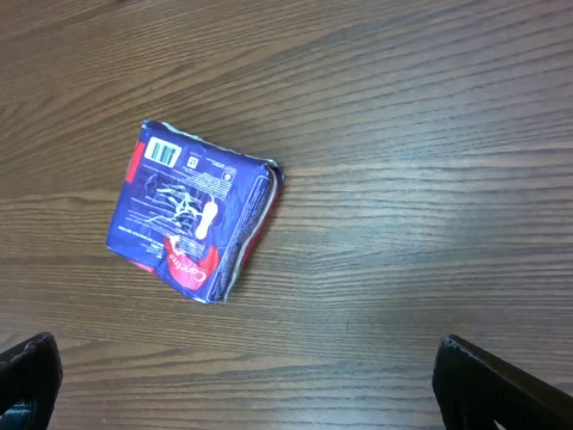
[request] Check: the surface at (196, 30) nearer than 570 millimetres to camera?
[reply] yes
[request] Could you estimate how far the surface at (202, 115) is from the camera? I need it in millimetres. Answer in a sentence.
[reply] In camera coordinates, the surface at (202, 115) has a depth of 375 millimetres.
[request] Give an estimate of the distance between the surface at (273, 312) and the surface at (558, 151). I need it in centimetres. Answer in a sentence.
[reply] The direct distance between the surface at (273, 312) and the surface at (558, 151) works out to 25 centimetres.
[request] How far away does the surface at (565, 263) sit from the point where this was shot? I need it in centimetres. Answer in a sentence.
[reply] The range from the camera to the surface at (565, 263) is 29 centimetres.
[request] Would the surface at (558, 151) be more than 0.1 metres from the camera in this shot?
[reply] yes
